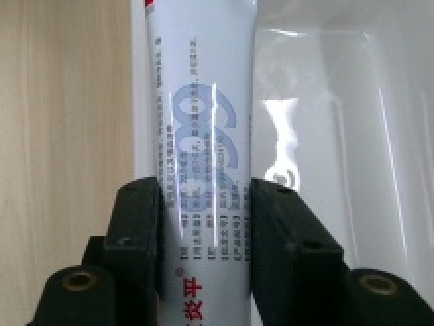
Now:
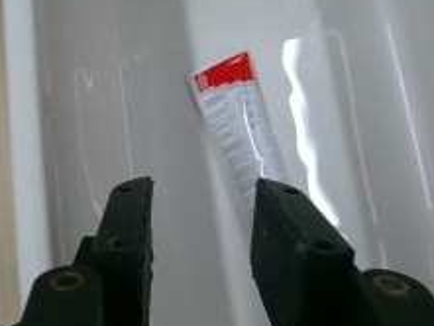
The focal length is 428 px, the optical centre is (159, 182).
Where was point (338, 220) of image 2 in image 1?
hidden
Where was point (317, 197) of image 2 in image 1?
hidden
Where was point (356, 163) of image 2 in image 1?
[348, 213]
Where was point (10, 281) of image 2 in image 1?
hidden
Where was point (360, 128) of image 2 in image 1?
[354, 184]
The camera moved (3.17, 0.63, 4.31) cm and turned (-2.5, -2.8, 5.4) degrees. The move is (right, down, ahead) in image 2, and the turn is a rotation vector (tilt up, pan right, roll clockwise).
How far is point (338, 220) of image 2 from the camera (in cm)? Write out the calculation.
Same point in image 1: hidden, so can't triangulate
Depth by eye ≈ 21.9 cm
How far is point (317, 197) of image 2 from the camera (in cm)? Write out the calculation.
Same point in image 1: hidden, so can't triangulate
Depth by eye ≈ 22.1 cm
